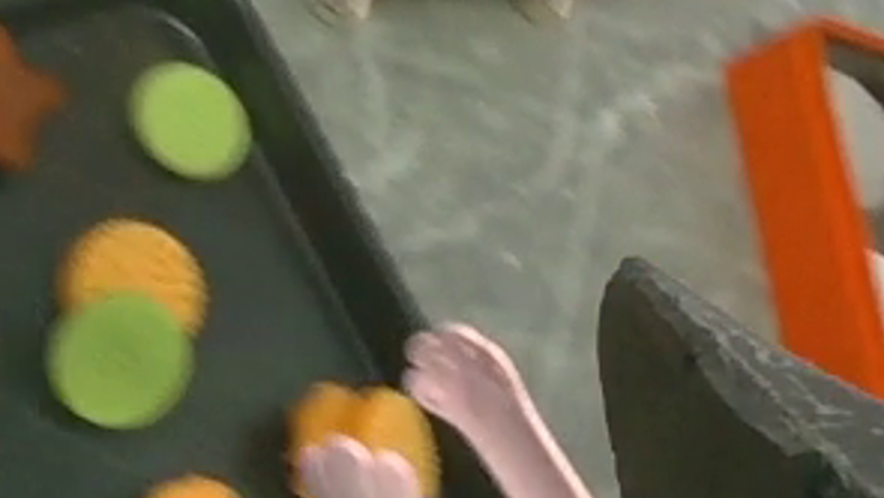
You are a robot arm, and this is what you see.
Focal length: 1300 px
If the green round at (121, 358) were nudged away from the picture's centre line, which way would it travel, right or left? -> Left
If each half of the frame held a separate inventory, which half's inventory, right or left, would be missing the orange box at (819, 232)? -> Left
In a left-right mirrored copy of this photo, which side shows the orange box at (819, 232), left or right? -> Left
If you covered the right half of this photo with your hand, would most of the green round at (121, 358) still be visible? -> Yes
